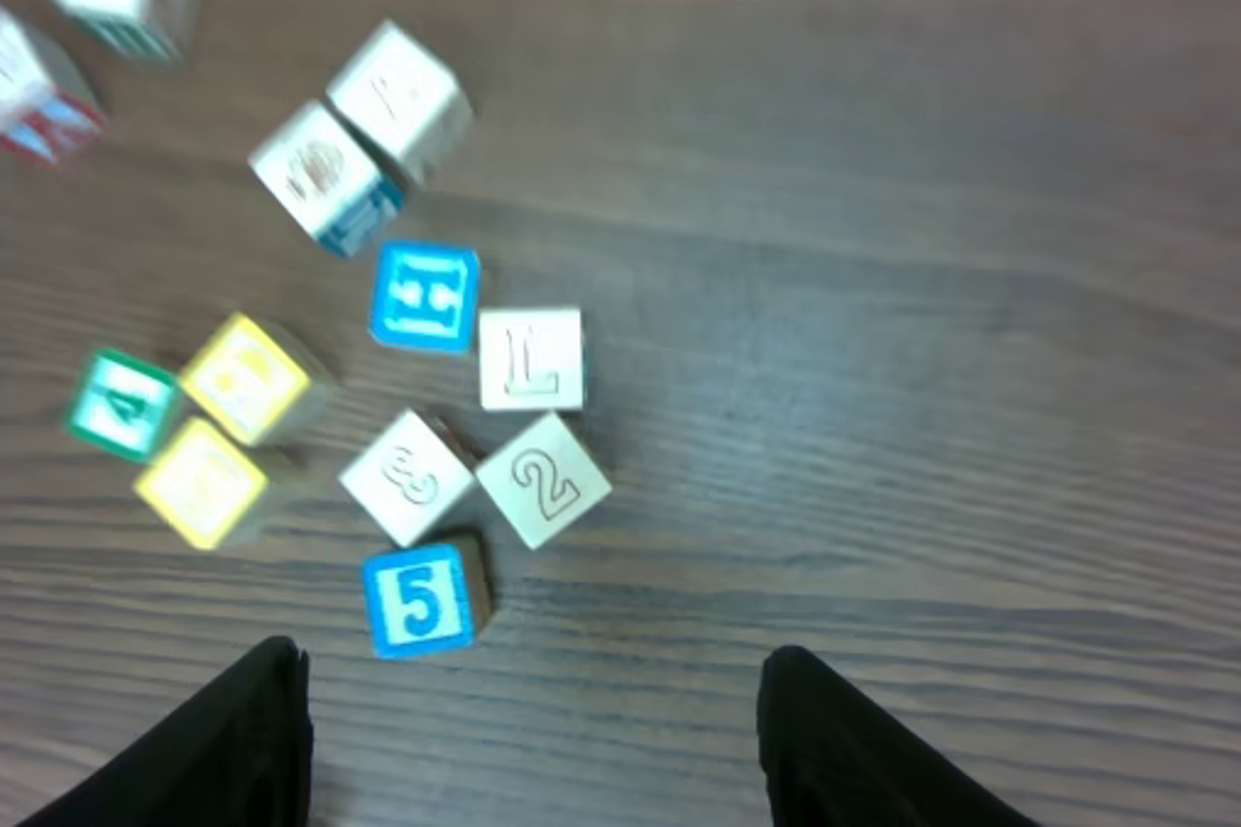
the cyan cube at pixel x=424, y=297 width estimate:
3 cm
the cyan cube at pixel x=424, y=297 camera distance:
24 cm
